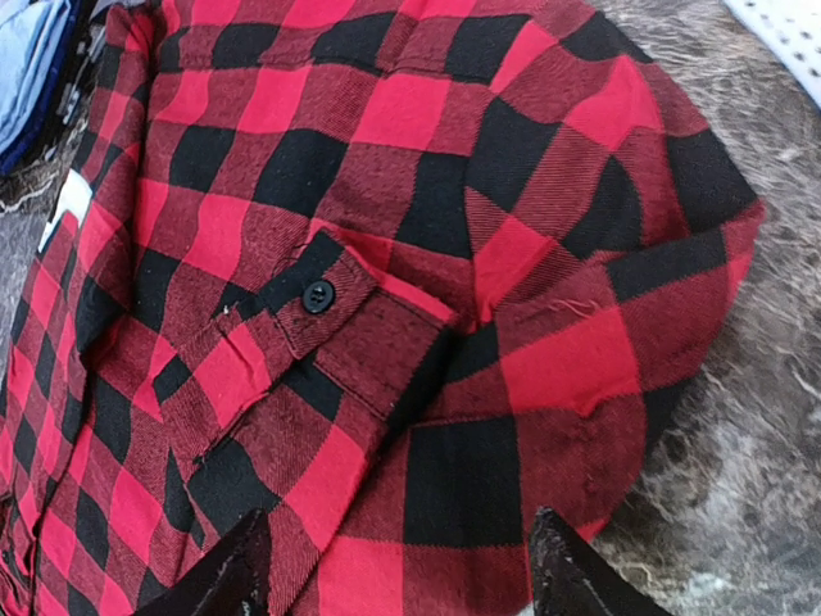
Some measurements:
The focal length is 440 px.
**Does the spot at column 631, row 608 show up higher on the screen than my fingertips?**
no

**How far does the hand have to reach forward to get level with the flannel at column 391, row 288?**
approximately 0.076 m

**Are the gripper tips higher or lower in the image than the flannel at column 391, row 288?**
lower

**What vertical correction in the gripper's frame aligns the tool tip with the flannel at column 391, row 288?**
up by 0.029 m

